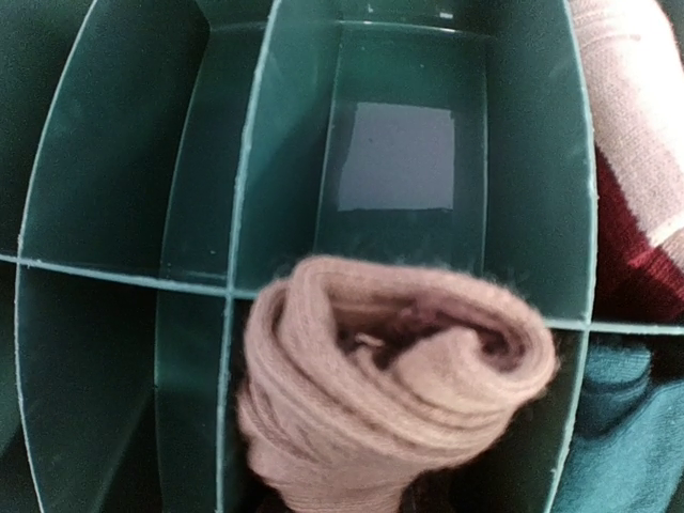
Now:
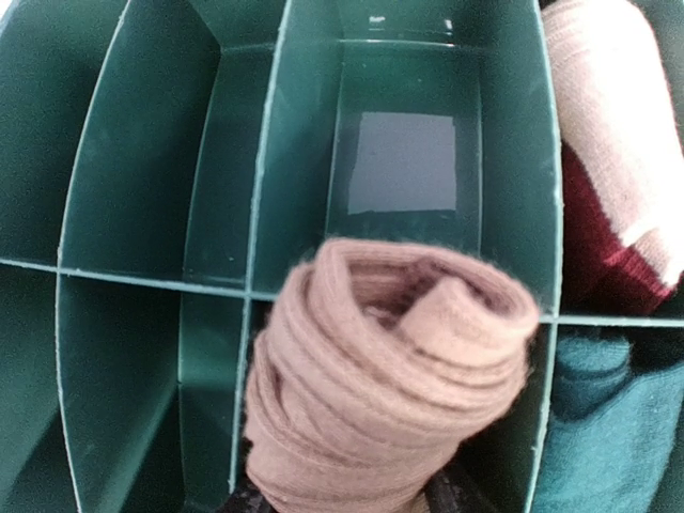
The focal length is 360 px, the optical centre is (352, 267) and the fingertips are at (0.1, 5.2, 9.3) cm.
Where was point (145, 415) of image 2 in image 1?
[118, 422]
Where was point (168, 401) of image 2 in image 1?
[143, 407]
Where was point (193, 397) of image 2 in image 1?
[172, 402]
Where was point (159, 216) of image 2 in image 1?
[135, 203]
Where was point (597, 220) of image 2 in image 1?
[622, 217]
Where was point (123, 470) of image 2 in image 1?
[95, 483]
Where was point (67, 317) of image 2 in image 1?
[28, 314]
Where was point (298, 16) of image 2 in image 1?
out of view
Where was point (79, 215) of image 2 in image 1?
[43, 199]
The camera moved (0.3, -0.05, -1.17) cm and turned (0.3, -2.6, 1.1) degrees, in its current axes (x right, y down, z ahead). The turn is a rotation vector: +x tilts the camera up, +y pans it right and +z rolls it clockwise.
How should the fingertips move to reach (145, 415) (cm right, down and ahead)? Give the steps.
Same point in image 1: (118, 422)
Lens distortion: too large to triangulate
Depth ≈ 11.6 cm
Right of the camera ≈ -8.0 cm
Down from the camera ≈ 5.8 cm
From the fingertips = (right, down, depth) − fingertips = (-8.0, 5.8, 11.6) − (0.1, 5.2, 9.3) = (-8.1, 0.6, 2.3) cm
Between the fingers? no
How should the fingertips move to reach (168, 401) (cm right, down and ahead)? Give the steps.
Same point in image 1: (143, 407)
Lens distortion: too large to triangulate
Depth ≈ 13.3 cm
Right of the camera ≈ -7.9 cm
Down from the camera ≈ 5.7 cm
From the fingertips = (right, down, depth) − fingertips = (-7.9, 5.7, 13.3) − (0.1, 5.2, 9.3) = (-8.0, 0.5, 4.0) cm
Between the fingers? no
